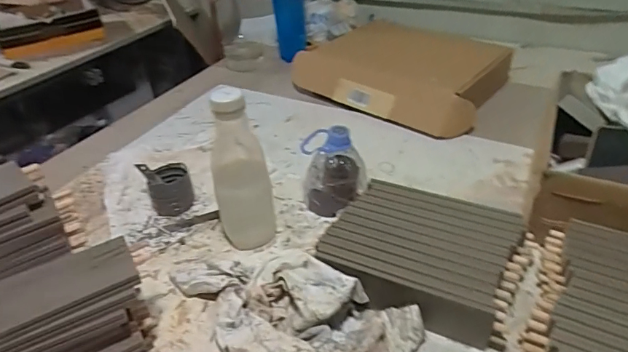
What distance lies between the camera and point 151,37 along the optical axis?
5.711 ft

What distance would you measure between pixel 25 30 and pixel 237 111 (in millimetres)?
1502

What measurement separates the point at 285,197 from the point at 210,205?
0.120 metres

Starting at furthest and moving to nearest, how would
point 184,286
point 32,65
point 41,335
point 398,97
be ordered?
point 32,65 → point 398,97 → point 184,286 → point 41,335

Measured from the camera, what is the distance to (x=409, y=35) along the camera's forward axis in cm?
110.5

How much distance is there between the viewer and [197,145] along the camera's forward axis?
83.7cm

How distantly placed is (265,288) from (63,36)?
1.444 meters

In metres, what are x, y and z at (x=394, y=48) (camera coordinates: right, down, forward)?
(0.207, -0.329, 1.122)

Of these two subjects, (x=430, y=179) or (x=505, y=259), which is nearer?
(x=505, y=259)

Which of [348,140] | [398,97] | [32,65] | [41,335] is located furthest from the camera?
[32,65]

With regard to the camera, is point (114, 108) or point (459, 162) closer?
point (459, 162)

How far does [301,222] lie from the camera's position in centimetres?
66.1

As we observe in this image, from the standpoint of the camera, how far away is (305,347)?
452mm

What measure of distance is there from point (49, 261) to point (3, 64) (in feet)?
4.724

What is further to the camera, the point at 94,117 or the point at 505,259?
the point at 94,117

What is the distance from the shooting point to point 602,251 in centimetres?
49.0

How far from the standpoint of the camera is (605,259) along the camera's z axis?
48.2 cm

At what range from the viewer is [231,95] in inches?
19.83

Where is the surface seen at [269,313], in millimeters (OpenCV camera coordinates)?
(-50, 154, 486)

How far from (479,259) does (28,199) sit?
0.487 meters

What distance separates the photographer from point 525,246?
534 mm

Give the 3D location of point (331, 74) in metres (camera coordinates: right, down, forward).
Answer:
(0.046, -0.261, 1.120)

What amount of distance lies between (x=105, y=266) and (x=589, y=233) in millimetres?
537
